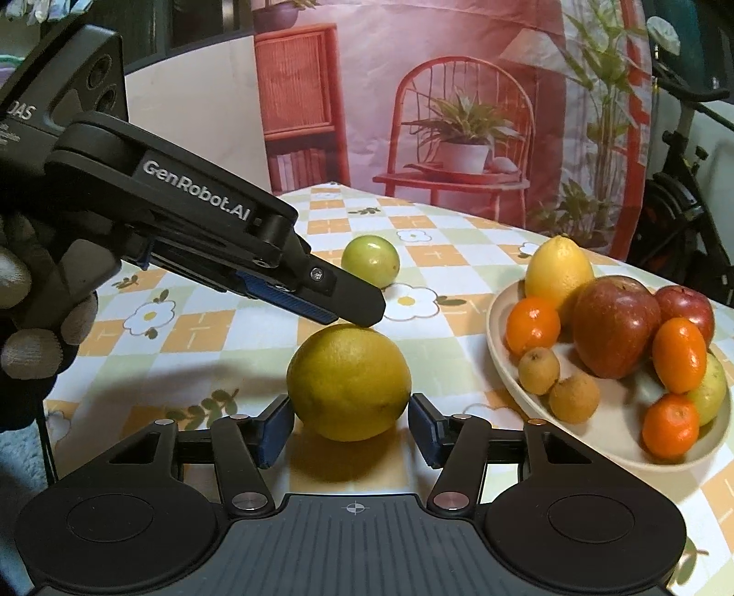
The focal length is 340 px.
Along the viewing direction, how far away is the green round fruit at column 370, row 257? (in meters) Digits only.
Answer:
0.264
Give the depth of the yellow citrus at column 347, row 377 relative to the camera. (in meters) Digits only.
Answer:
0.124
Can you estimate how wide the yellow citrus at column 347, row 377 actually is? (in meters) Digits only.
Answer:
0.049
